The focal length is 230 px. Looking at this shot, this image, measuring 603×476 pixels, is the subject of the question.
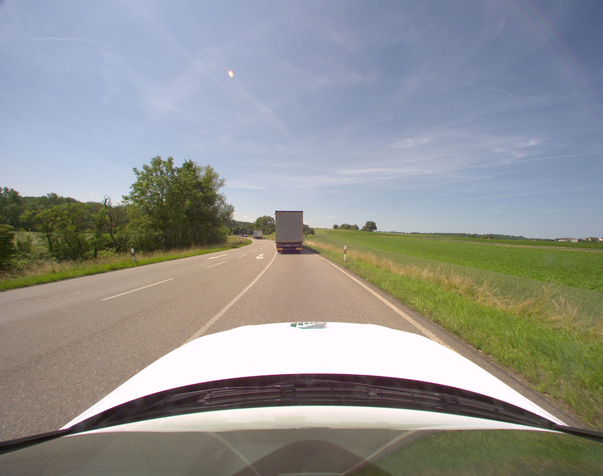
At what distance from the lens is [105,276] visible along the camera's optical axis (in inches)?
371

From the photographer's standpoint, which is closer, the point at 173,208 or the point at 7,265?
the point at 7,265

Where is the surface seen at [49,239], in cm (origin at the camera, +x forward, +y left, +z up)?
(1637, 1856, -20)

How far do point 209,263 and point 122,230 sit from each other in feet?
56.0

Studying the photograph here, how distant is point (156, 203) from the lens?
28.6 m

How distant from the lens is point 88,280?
862 centimetres

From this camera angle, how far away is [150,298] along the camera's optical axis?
5.87 m

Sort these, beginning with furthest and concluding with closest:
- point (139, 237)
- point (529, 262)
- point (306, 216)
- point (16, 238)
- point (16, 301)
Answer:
point (529, 262) → point (139, 237) → point (306, 216) → point (16, 238) → point (16, 301)

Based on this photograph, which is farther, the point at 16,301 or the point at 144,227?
the point at 144,227

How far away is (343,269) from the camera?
34.4 feet

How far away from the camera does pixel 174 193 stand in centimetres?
2862

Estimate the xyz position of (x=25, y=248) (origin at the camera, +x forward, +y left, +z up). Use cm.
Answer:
(1423, 1767, -73)

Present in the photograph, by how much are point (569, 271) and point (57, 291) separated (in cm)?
3303

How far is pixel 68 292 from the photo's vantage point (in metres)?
6.70

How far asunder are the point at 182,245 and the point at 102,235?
12783 millimetres

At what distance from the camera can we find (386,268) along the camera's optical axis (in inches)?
421

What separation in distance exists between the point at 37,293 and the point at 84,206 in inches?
612

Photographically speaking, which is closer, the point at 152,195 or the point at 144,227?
the point at 144,227

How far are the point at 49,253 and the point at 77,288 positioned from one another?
13.7 m

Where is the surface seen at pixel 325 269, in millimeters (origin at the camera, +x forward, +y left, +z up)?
(10545, -939, -1536)

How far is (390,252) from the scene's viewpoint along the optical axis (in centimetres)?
3732

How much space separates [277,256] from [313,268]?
757cm

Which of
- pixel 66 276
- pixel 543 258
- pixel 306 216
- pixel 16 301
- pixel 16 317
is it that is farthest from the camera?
pixel 543 258
